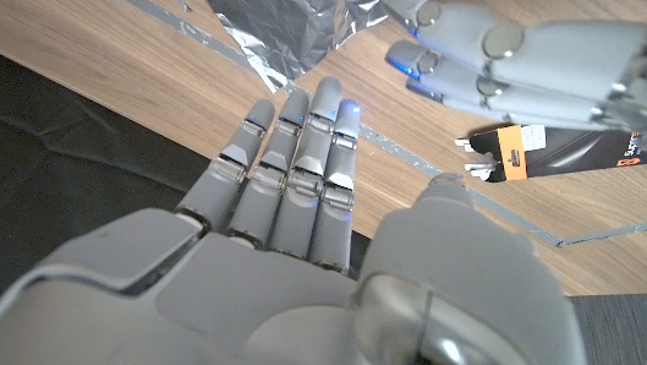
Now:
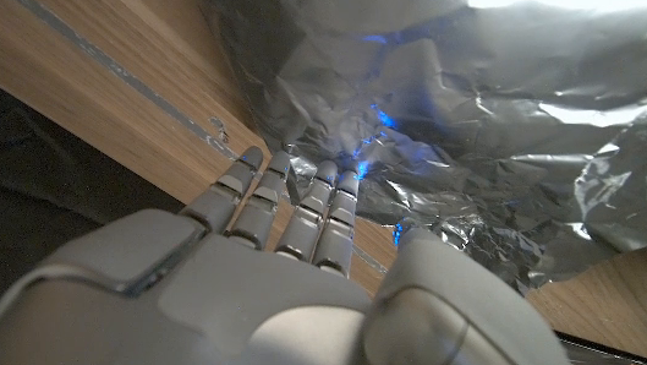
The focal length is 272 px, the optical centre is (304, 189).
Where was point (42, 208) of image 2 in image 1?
[99, 167]
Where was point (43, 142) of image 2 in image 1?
[95, 121]
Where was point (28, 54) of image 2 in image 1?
[65, 21]
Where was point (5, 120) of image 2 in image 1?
[69, 110]
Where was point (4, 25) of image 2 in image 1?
out of view
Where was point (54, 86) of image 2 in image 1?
[87, 50]
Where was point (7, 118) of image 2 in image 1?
[71, 108]
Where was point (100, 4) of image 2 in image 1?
out of view
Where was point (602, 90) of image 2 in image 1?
out of view
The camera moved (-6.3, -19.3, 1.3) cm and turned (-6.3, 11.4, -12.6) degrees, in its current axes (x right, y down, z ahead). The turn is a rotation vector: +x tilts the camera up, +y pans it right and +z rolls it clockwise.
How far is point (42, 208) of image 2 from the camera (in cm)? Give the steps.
Match in image 1: (99, 167)
Lens distortion: small
Without the rotation = (99, 167) rotated by (6.3, -11.4, 12.6) degrees = (7, 67)
Shift in y = 67 - 208 = -141 px
Pixels from centre = 67 - 189 = -122 px
Depth = (focal length × move down - pixels from centre × move ahead) / shift = (272 × (-19.3) - (-122) × 1.3) / (-141) = (-5249.6 - (-158.6)) / (-141) = -5091 / (-141) = 36.1 cm
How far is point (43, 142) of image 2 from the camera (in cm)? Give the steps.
Match in image 1: (95, 121)
Lens distortion: small
Without the rotation = (95, 121) rotated by (6.3, -11.4, 12.6) degrees = (8, 7)
Shift in y = 7 - 142 = -135 px
Pixels from centre = 7 - 189 = -182 px
Depth = (focal length × move down - pixels from centre × move ahead) / shift = (272 × (-19.3) - (-182) × 1.3) / (-135) = (-5249.6 - (-236.6)) / (-135) = -5013 / (-135) = 37.1 cm
